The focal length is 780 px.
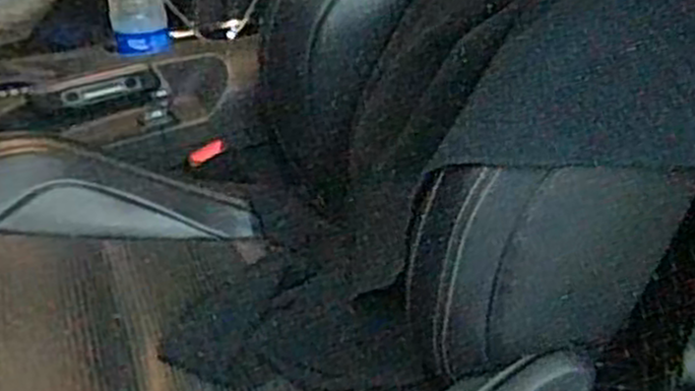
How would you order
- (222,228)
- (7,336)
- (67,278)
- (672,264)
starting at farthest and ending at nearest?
(222,228) > (67,278) > (7,336) > (672,264)

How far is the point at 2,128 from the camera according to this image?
35.89 inches

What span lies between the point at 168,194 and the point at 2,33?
0.57 meters

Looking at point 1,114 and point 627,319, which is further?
point 1,114

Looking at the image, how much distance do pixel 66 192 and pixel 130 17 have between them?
26.2 centimetres

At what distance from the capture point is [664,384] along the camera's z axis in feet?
2.39

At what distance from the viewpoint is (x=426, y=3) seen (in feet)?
2.75

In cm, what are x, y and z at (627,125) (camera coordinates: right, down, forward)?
(25.8, -6.5, 68.8)

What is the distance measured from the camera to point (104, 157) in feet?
3.14

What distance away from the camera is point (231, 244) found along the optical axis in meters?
0.94

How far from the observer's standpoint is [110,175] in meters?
0.96

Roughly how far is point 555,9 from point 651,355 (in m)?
0.35

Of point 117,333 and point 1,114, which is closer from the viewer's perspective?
point 117,333

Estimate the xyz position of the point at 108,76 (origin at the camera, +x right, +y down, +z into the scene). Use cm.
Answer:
(-25.6, -13.4, 95.6)

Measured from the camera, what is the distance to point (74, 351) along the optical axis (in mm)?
776

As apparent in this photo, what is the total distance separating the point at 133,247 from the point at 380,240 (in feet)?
0.98

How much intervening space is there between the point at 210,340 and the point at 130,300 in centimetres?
13.0

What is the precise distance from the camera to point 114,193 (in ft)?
3.08

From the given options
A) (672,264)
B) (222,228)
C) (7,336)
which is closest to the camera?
(672,264)

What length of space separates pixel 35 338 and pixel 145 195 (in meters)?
0.22

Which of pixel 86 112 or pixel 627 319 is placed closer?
pixel 627 319

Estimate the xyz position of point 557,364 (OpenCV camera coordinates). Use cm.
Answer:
(19.3, 15.7, 70.1)

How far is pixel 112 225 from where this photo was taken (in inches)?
36.73
